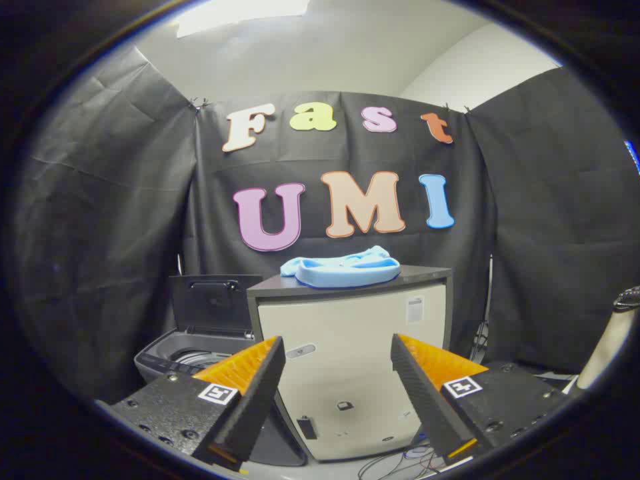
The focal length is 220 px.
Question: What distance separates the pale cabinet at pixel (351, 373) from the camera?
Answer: 35.3 centimeters

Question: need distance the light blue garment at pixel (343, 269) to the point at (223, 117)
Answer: 115.3 centimeters

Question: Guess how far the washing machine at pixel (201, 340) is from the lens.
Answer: 55.0 centimeters

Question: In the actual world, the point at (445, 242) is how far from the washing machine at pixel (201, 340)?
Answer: 110.2 centimeters

